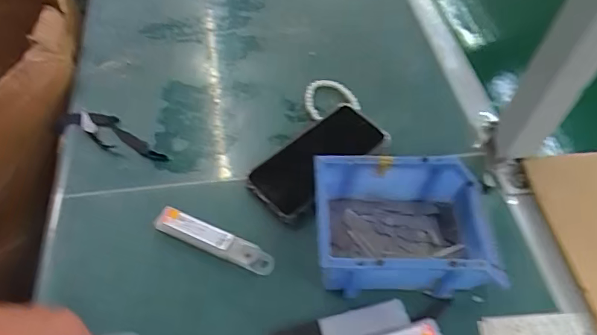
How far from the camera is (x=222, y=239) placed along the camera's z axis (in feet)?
1.531

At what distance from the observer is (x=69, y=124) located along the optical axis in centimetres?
56.1

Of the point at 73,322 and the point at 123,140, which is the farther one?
the point at 123,140

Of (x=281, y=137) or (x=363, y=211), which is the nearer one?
(x=363, y=211)

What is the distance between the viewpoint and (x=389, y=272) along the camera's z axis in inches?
15.97

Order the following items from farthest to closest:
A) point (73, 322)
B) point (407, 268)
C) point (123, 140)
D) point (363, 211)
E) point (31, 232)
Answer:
1. point (31, 232)
2. point (123, 140)
3. point (363, 211)
4. point (407, 268)
5. point (73, 322)

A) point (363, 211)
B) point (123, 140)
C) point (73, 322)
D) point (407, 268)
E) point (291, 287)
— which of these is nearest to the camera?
point (73, 322)

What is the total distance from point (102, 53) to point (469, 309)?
556 millimetres

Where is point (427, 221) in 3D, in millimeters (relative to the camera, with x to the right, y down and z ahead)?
(137, 57, 492)

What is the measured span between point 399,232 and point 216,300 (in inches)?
7.69

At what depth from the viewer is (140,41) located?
669 millimetres

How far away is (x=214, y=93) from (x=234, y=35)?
106 millimetres

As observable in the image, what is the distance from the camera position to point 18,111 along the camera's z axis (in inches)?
22.02

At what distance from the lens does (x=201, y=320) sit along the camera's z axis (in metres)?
0.435

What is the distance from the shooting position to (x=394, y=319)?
0.426 metres

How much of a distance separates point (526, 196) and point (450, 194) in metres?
0.093

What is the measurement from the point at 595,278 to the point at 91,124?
0.574 metres

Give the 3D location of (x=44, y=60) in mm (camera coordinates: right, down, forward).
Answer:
(-314, -133, 577)

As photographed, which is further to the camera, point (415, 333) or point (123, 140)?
point (123, 140)

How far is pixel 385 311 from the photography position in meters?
0.429

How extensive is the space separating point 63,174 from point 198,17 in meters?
0.309

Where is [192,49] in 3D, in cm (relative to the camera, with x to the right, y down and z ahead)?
(-15.0, -16.6, 65.6)

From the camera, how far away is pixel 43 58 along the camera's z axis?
0.574 m
